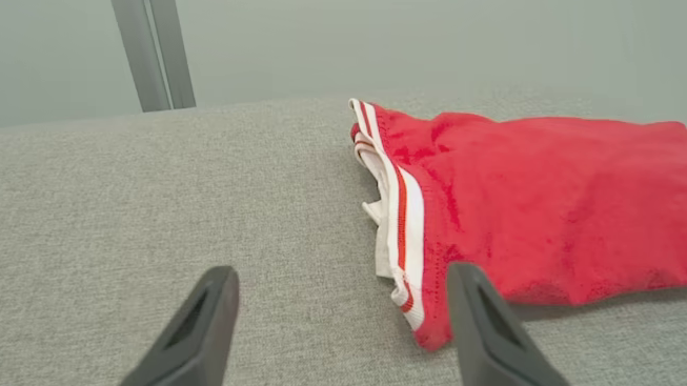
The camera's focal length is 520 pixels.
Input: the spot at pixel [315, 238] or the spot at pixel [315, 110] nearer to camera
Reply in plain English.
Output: Comparing how far the spot at pixel [315, 238] and the spot at pixel [315, 110] are from the camera, the nearer is the spot at pixel [315, 238].
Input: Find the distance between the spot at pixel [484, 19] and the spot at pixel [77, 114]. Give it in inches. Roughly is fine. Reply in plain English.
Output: The segment joining the spot at pixel [484, 19] and the spot at pixel [77, 114] has a length of 22 inches.
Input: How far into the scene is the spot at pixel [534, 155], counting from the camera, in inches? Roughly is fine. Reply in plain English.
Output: The spot at pixel [534, 155] sits 11 inches from the camera.
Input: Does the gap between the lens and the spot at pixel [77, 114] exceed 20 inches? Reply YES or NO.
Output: YES
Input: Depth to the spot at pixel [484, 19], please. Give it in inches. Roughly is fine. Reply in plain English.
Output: Looking through the camera, the spot at pixel [484, 19] is about 29 inches away.
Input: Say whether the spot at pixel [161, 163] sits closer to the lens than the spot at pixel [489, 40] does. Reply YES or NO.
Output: YES
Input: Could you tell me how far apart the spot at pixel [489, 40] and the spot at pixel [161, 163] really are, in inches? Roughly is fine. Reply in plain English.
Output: From the spot at pixel [489, 40] to the spot at pixel [161, 163] it is 22 inches.
